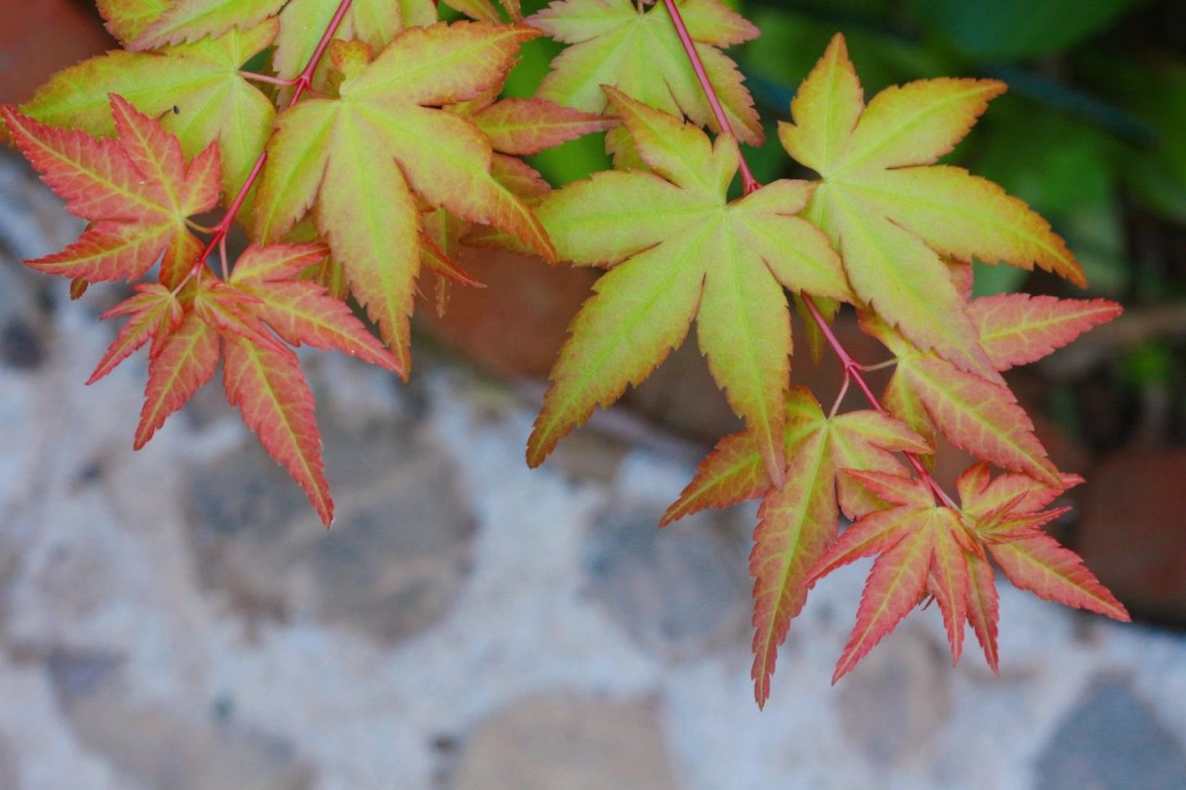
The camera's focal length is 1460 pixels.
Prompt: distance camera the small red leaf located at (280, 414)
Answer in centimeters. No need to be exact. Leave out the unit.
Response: 19

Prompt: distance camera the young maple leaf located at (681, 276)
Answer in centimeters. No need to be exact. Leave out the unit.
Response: 20

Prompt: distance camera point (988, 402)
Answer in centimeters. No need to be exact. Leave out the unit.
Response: 21

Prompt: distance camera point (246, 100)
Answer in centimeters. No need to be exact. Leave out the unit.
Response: 20

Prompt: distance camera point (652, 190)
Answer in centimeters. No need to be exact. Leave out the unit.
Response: 20

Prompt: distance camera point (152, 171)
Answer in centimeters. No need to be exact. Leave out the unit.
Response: 19

